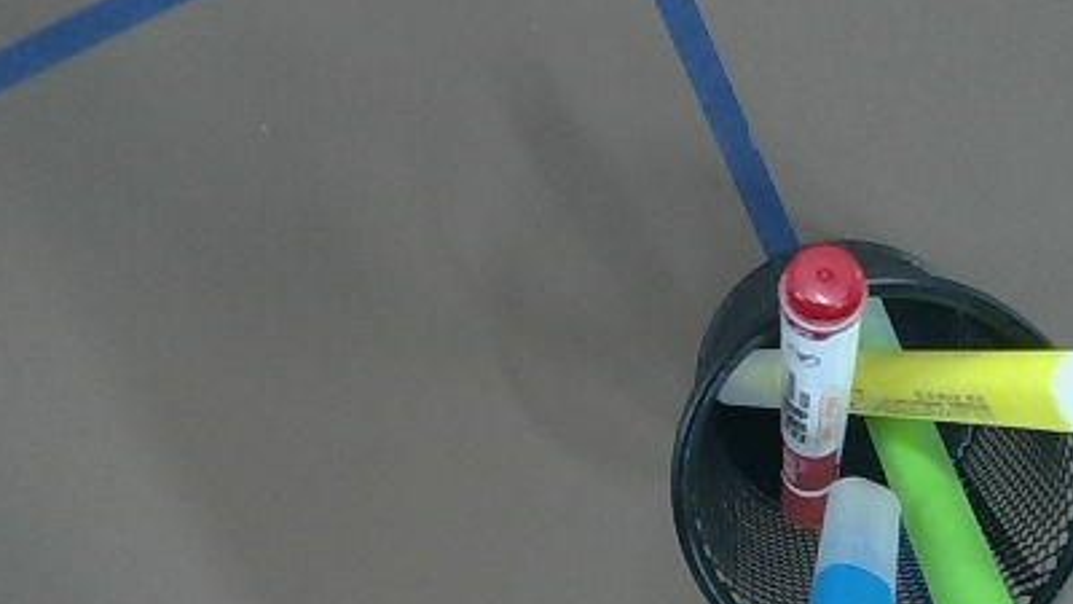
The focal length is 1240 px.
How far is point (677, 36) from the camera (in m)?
0.34
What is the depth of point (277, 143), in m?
0.35
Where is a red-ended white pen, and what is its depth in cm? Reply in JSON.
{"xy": [819, 291], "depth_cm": 22.5}
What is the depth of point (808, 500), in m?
0.31
